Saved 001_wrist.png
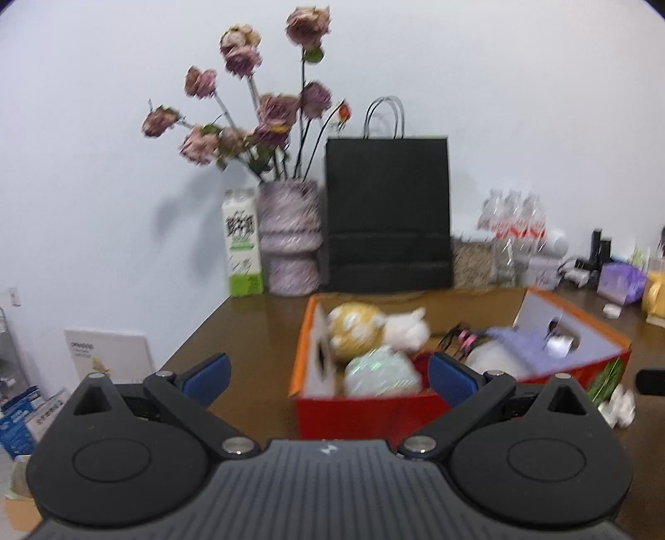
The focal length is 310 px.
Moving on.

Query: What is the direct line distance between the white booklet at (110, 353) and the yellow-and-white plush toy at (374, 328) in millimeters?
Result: 985 mm
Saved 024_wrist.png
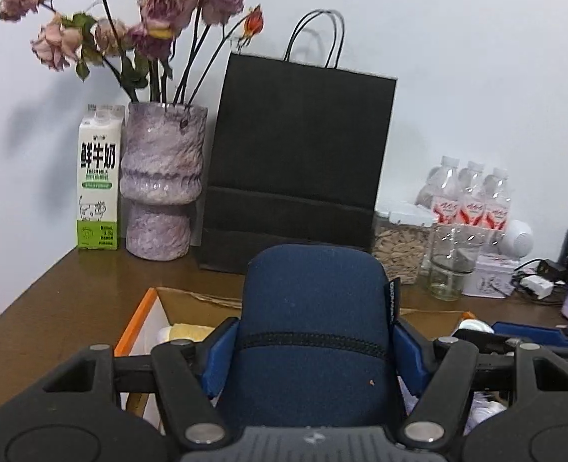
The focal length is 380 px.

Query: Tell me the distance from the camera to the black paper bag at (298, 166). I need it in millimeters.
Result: 547 mm
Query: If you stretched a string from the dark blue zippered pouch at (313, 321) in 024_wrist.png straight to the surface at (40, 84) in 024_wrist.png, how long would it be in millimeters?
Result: 744 mm
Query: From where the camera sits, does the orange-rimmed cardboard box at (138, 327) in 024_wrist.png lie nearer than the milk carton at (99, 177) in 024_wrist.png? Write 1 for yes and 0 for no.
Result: 1
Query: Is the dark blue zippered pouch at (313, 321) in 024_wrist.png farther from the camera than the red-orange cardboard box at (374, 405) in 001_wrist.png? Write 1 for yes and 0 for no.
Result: 0
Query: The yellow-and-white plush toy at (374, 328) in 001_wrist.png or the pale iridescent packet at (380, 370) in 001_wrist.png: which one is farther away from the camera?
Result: the yellow-and-white plush toy
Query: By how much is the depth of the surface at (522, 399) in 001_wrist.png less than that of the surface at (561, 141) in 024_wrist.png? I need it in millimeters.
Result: 575 mm
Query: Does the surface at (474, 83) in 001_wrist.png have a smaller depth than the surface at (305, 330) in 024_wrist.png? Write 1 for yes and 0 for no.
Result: 0
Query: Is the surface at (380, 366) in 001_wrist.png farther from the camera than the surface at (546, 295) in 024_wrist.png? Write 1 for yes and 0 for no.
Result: 0
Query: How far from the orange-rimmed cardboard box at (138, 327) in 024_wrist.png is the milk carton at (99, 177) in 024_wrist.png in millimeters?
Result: 361 mm
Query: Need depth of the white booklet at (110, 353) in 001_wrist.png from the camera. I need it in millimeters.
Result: 846 mm
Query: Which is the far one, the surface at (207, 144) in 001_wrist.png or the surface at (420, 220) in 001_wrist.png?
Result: the surface at (420, 220) in 001_wrist.png
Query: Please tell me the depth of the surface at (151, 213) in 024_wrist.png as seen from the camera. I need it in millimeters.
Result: 556 mm
